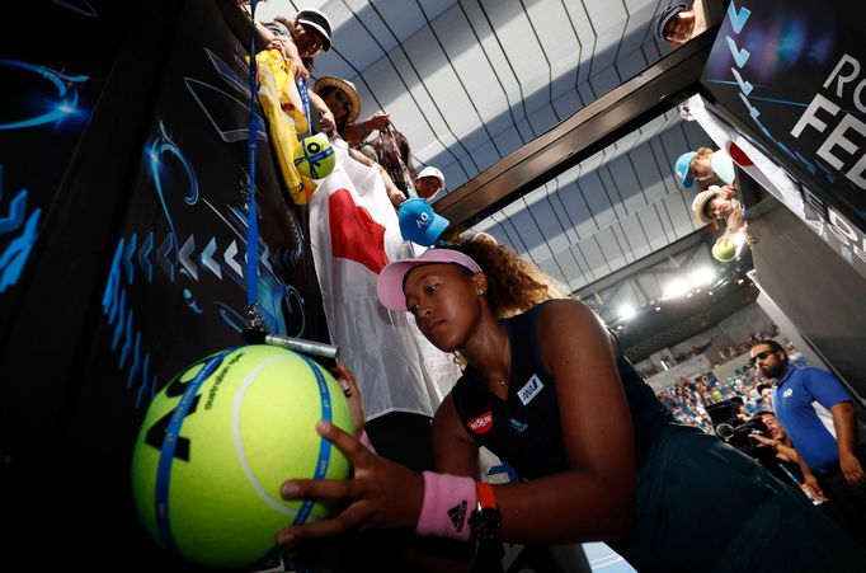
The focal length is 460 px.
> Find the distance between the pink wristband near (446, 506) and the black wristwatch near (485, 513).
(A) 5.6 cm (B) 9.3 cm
(A) 5.6 cm
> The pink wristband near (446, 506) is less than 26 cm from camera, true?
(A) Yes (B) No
(B) No
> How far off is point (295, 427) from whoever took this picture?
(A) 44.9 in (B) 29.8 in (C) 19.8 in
(C) 19.8 in
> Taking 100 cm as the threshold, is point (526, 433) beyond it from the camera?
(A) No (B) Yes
(A) No
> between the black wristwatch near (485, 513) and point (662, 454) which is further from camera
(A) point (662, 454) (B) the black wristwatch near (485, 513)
(A) point (662, 454)
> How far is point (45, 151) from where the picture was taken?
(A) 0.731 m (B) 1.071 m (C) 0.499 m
(C) 0.499 m
